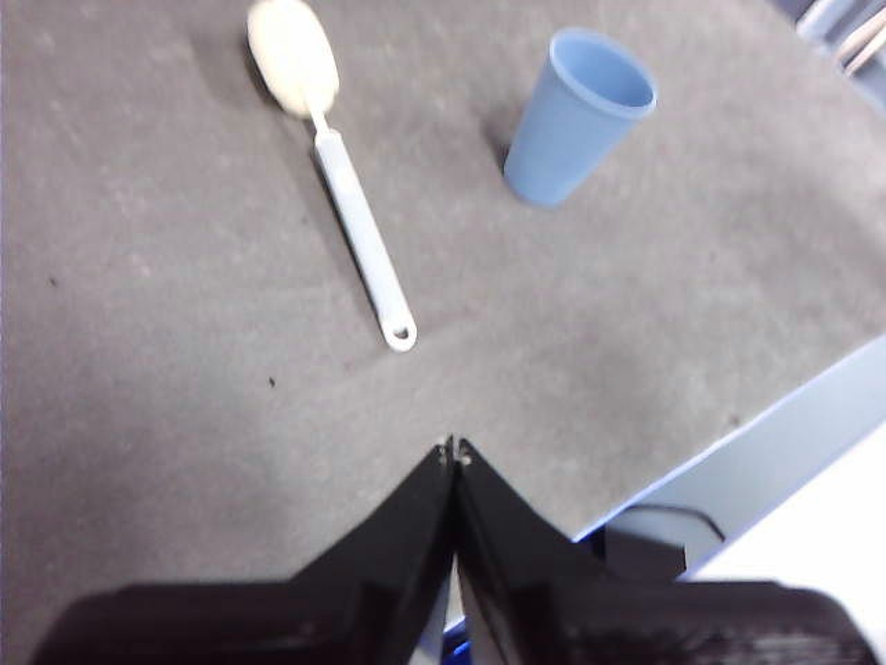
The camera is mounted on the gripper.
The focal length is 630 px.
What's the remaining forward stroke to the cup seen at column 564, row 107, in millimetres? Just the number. 337
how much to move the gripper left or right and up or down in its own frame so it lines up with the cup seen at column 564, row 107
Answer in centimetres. right 7.5, then up 6.6
